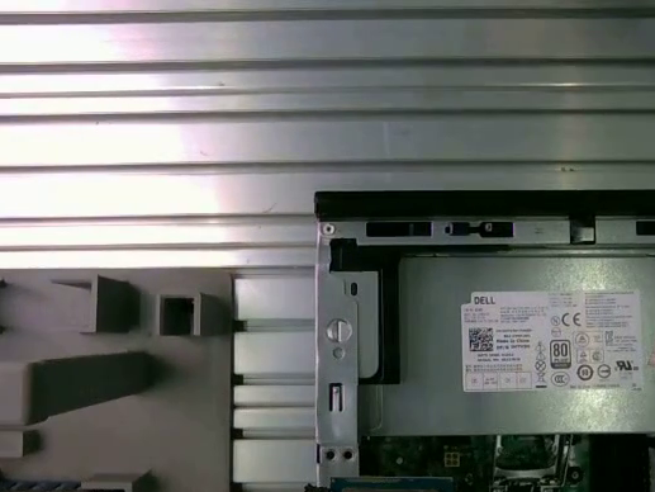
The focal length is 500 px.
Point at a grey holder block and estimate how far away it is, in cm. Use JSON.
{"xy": [12, 392], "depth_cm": 22.6}
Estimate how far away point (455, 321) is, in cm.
21.6
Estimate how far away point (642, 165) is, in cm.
38.0
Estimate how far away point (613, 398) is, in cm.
21.4
